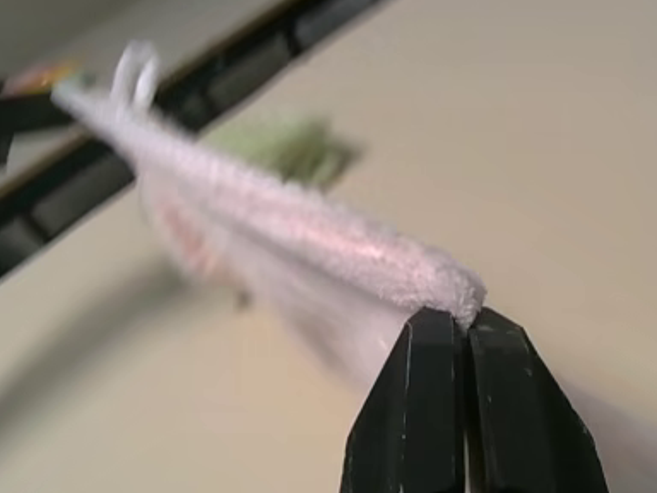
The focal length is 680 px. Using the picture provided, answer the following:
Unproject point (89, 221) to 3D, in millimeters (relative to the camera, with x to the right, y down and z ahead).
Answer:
(-245, -25, 721)

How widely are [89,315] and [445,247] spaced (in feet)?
1.03

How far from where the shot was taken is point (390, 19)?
2.514 feet

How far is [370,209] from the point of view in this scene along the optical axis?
48.9 centimetres

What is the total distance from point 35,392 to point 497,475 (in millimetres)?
509

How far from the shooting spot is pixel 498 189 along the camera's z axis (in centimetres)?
43.8

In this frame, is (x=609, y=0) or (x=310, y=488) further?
(x=609, y=0)

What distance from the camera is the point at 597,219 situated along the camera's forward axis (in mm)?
374

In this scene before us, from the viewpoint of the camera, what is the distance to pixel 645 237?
0.35 metres

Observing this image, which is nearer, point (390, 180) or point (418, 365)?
point (418, 365)

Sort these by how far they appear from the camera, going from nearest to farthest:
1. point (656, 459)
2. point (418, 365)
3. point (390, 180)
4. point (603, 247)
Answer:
point (418, 365)
point (656, 459)
point (603, 247)
point (390, 180)

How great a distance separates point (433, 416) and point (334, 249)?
70 mm

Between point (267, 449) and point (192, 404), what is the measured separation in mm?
78

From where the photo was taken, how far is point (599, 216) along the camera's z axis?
0.38 meters

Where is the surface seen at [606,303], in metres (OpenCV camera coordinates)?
(0.140, 0.029, 0.329)

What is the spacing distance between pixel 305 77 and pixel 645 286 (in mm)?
503

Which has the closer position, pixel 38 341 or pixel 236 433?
pixel 236 433

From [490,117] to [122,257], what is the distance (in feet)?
1.13

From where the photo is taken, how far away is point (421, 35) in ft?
2.27

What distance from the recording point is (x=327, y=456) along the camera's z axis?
0.34 meters

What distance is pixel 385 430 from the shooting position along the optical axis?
0.303ft

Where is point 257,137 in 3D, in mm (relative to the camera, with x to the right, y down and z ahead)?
(-57, -88, 560)

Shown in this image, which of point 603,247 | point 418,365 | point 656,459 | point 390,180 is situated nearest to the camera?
point 418,365
